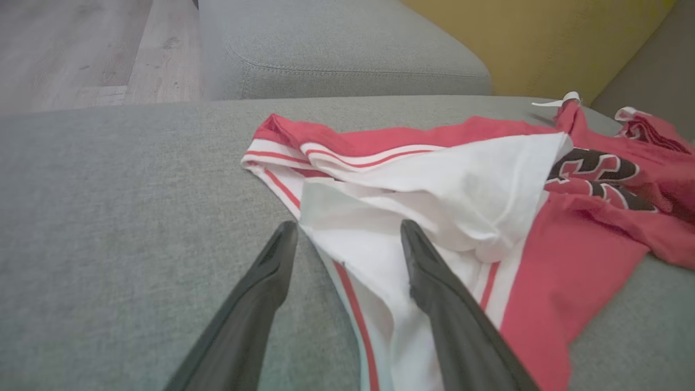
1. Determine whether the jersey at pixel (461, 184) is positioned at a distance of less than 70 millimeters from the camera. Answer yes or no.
No
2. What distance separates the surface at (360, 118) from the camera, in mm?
247 millimeters
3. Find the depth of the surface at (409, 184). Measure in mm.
124 millimeters
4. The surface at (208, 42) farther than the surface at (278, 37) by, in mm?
78 millimeters
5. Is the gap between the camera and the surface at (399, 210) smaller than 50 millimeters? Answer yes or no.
No
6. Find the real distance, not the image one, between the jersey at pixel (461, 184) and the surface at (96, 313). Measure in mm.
163 millimeters
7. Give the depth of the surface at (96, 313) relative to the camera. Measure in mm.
99 millimeters
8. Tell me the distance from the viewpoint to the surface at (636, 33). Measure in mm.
521 millimeters
